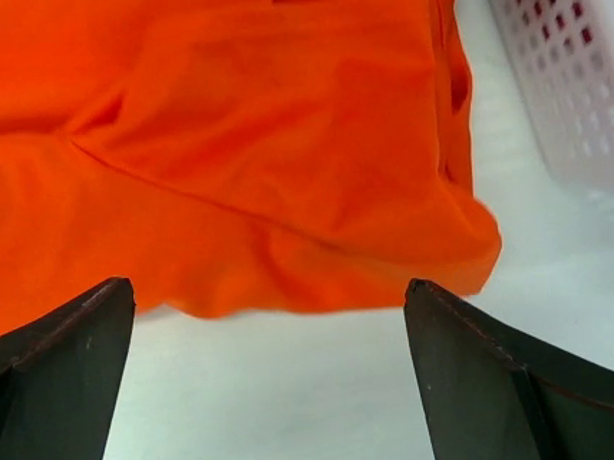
### So if I just push forward from here, do I pass within 5 cm of the orange cloth near (231, 136)?
Yes

### how far ahead along the gripper direction is the orange cloth near (231, 136)
(Unit: centimetres)
8.6 cm

